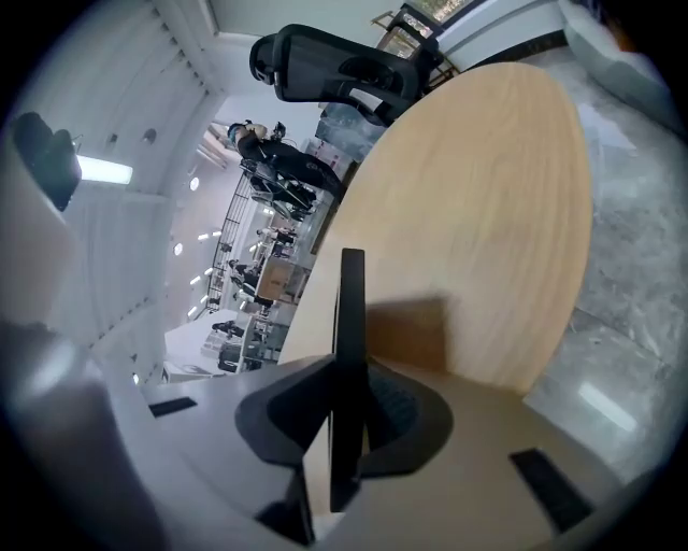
Prompt: does the surface at 402,363 sit further than 20cm away from the lens
Response: no

Prompt: Can you measure the tabletop at 484,194 to the surface at 347,326?
Response: about 13.0cm

Prompt: Is the surface at 374,339 out past 6cm from the camera?
Response: yes

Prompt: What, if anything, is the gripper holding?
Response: A thin, flat black object

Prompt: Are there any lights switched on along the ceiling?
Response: Yes, several are on

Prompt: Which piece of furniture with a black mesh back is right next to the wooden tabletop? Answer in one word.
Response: Chair

Prompt: Could you estimate how far the tabletop at 484,194 is from the camera?
Response: about 8.6cm

